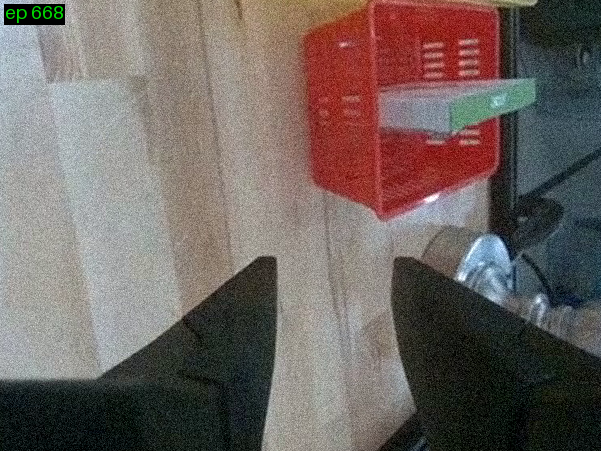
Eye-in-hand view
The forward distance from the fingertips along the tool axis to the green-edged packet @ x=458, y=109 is 16 centimetres.
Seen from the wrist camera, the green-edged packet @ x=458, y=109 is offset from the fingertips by 7 centimetres right.
